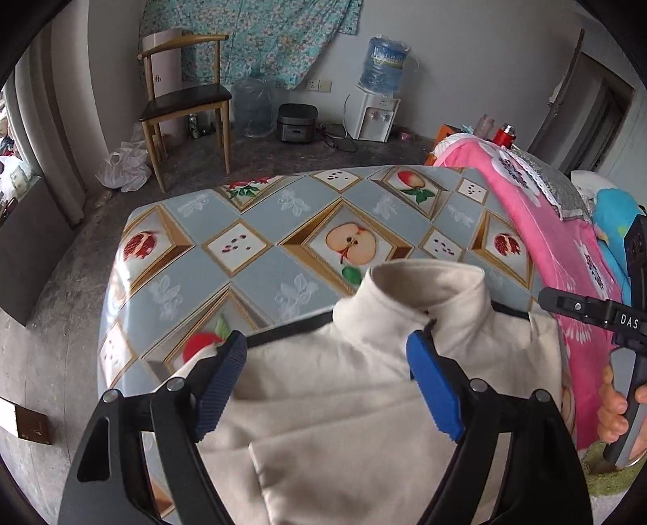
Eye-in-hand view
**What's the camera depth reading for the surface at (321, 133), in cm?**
148

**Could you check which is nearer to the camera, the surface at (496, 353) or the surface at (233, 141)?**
surface at (496, 353)

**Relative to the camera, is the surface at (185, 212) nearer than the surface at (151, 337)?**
no

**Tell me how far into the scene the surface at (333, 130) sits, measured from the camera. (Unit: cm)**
153

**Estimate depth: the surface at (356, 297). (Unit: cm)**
22

